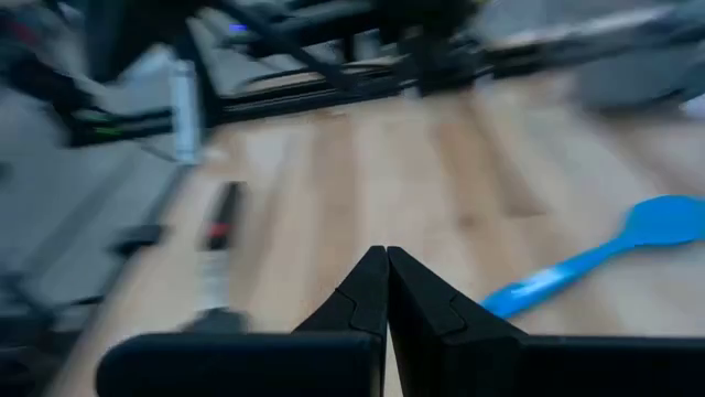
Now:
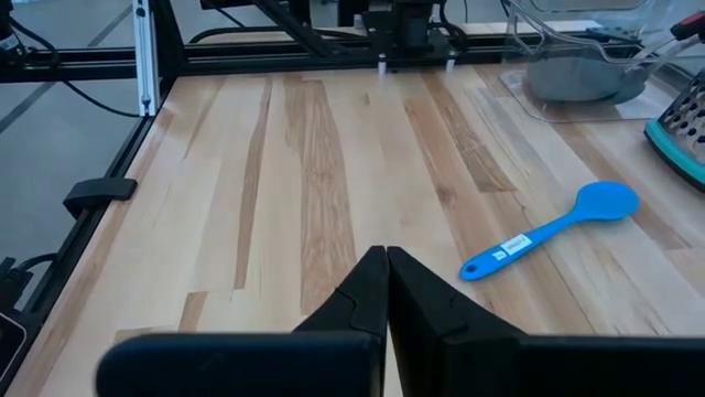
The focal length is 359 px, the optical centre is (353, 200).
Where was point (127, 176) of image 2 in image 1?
[161, 223]
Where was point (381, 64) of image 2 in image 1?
[408, 90]
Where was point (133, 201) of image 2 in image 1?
[165, 245]
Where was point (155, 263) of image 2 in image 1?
[172, 306]
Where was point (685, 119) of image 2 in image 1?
out of view
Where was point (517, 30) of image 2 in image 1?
[551, 36]
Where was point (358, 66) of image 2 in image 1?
[385, 95]
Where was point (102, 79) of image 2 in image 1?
[157, 135]
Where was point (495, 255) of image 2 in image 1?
[520, 293]
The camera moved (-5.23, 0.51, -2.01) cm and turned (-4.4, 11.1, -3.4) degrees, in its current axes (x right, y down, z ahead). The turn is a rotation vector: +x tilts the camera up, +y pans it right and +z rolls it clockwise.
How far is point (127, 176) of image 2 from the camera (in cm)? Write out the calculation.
Same point in image 1: (161, 223)
Lens distortion: small
Corrected for the turn = (161, 223) rotated by (4.4, -11.1, 3.4) degrees = (60, 181)
Disparity in x = 60 - 127 = -67 px
Pixels from centre = 60 - 353 = -293 px
Depth = (focal length * move right - pixels from centre * move ahead) / disparity = (359 * (-5.23) - (-293) * (-2.01)) / (-67) = (-1877.57 - 588.93) / (-67) = -2466.5 / (-67) = 36.8 cm
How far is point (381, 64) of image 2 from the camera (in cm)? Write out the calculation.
Same point in image 1: (408, 90)
Lens distortion: small
Corrected for the turn = (408, 90) rotated by (4.4, -11.1, 3.4) degrees = (346, 62)
Disparity in x = 346 - 381 = -35 px
Pixels from centre = 346 - 353 = -7 px
Depth = (focal length * move right - pixels from centre * move ahead) / disparity = (359 * (-5.23) - (-7) * (-2.01)) / (-35) = (-1877.57 - 14.07) / (-35) = -1891.64 / (-35) = 54.0 cm
